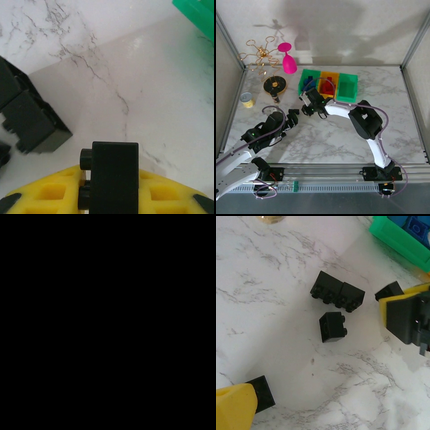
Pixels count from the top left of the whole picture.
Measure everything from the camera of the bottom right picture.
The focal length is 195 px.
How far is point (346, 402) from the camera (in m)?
0.247
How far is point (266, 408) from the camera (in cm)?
20.8
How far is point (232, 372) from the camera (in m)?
0.203
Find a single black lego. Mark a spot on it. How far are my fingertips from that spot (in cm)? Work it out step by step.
Where the fingertips would meet: pixel (353, 395), depth ≈ 9.5 cm
Single black lego: pixel (260, 392), depth ≈ 19.0 cm
Ahead = object depth - fingertip depth = 19.0 - 9.5 = 9.5 cm
Right of the fingertips ≈ -9.1 cm
Down from the fingertips ≈ 2.8 cm
Straight-line distance = √(ahead² + right² + down²) = √(9.5² + (-9.1)² + 2.8²) = 13.4 cm
